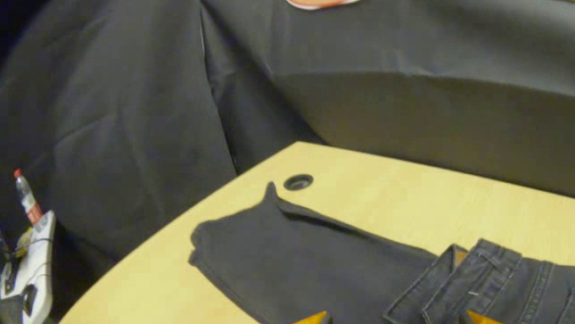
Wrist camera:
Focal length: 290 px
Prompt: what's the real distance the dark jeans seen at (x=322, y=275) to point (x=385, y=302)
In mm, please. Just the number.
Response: 78

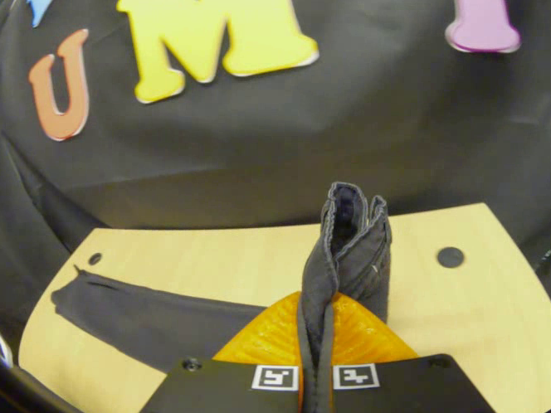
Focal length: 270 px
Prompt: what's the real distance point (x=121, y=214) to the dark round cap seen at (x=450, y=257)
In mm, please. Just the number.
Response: 806

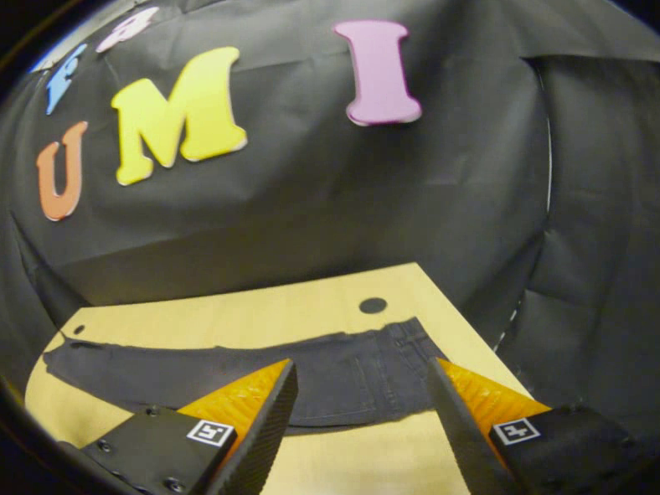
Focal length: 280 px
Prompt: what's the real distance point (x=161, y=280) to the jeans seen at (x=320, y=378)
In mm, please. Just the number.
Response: 545

